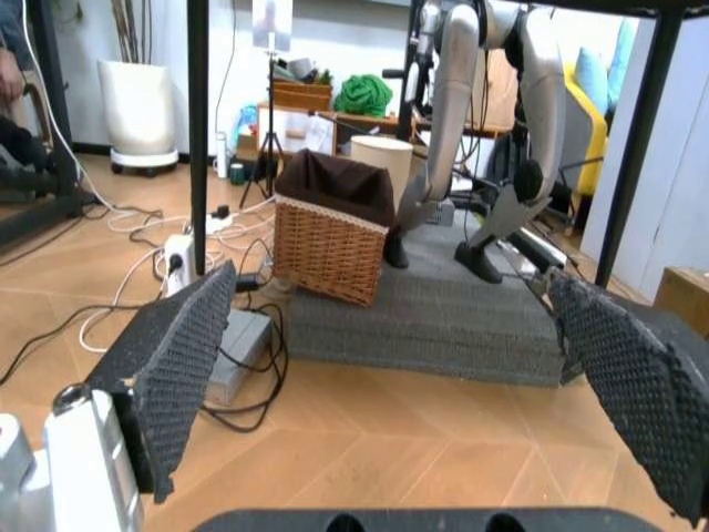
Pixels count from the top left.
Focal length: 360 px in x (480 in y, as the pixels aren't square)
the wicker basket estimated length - 0.284 m.
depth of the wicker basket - 0.946 m.
